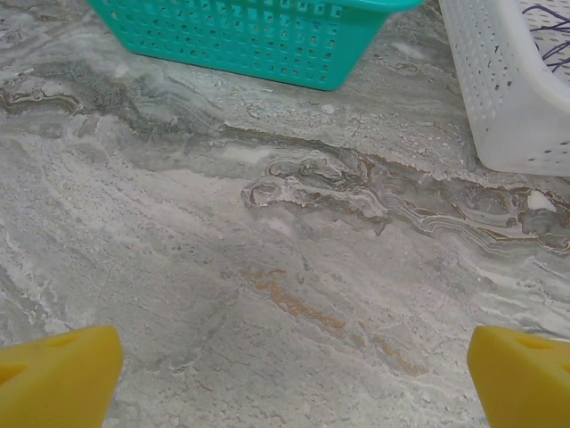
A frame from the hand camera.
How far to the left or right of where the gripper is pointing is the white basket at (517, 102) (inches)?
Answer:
Right 5.2 in
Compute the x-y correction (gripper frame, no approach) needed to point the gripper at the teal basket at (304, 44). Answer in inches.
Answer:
Right 0.3 in; up 2.9 in
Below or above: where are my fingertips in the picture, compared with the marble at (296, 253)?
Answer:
Below
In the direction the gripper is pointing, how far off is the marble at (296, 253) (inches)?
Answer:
About 5.1 in
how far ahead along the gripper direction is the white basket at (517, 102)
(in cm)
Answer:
About 14.6 cm
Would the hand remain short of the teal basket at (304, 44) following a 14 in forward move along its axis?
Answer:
No
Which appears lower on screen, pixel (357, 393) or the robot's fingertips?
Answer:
Pixel (357, 393)
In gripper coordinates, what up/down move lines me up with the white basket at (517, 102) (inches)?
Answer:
Up 1.7 in
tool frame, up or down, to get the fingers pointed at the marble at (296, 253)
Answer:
Down
